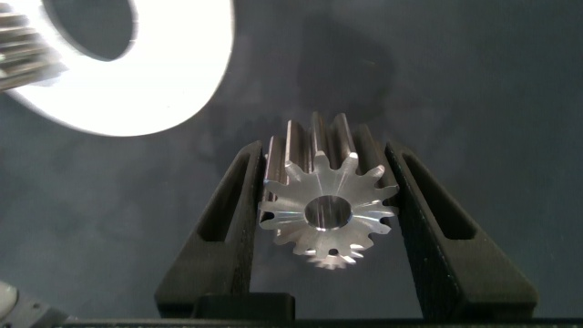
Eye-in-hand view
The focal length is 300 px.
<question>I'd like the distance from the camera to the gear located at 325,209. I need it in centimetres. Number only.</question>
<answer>10.8</answer>
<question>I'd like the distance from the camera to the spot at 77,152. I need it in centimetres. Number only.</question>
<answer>19.4</answer>
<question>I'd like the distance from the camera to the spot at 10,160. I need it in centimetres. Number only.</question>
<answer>19.6</answer>
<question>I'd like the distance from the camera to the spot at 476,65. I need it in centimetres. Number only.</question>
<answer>17.1</answer>
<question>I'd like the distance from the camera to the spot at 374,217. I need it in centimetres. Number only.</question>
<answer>10.3</answer>
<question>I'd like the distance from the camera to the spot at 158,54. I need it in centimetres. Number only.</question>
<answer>15.9</answer>
